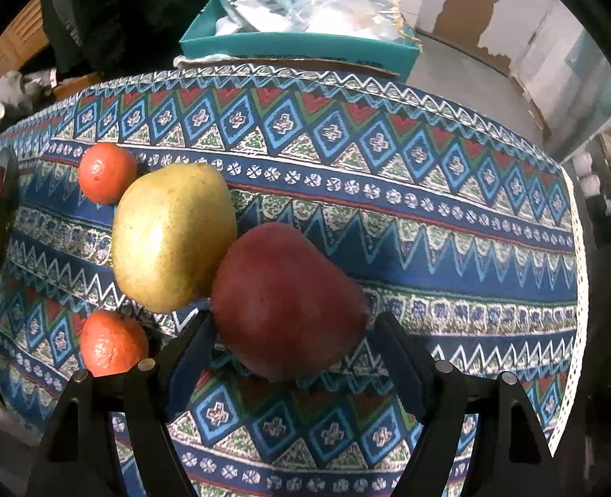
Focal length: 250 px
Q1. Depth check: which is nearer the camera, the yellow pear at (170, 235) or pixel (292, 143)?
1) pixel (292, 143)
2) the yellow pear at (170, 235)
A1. 2) the yellow pear at (170, 235)

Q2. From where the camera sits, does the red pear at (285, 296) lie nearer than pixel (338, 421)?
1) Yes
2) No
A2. 1) Yes

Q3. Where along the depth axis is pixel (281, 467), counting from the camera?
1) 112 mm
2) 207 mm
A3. 1) 112 mm

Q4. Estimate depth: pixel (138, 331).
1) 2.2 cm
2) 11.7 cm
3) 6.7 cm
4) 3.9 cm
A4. 2) 11.7 cm

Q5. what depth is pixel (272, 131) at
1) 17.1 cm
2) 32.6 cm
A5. 1) 17.1 cm

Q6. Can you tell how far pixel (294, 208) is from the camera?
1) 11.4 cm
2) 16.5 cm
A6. 2) 16.5 cm

